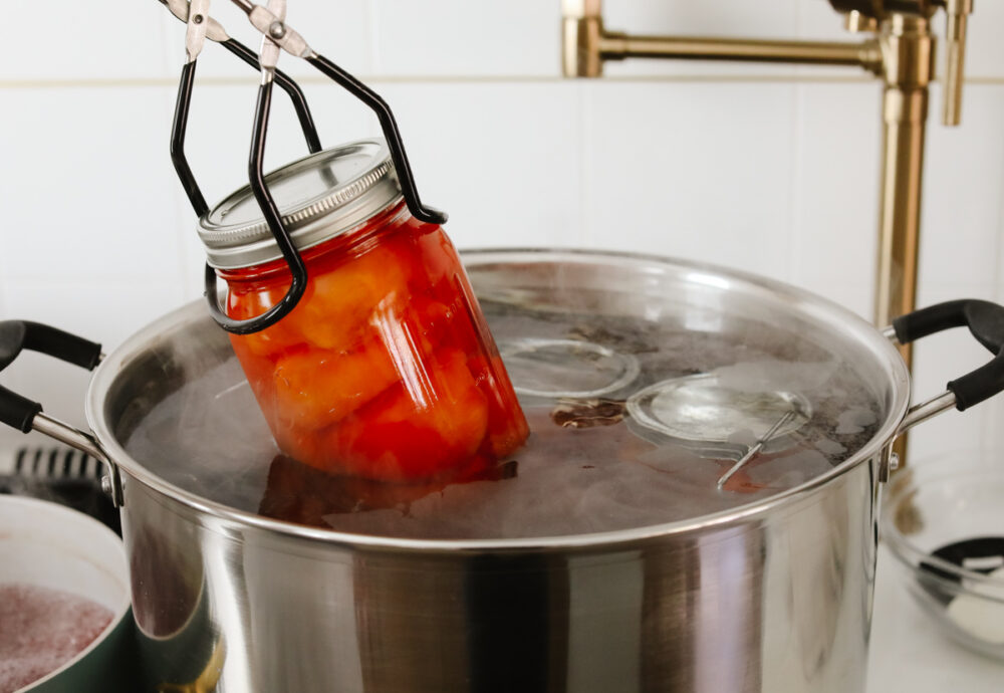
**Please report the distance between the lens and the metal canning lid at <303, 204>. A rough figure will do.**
0.55 metres

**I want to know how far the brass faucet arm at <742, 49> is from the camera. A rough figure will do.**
0.76 metres

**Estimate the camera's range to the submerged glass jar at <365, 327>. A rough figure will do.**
0.57 metres

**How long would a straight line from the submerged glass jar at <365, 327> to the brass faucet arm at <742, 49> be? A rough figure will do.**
0.29 metres

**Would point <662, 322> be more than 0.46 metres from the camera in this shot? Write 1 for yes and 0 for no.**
1

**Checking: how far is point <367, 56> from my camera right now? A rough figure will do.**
0.85 metres

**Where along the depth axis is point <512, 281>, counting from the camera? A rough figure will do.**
0.78 metres

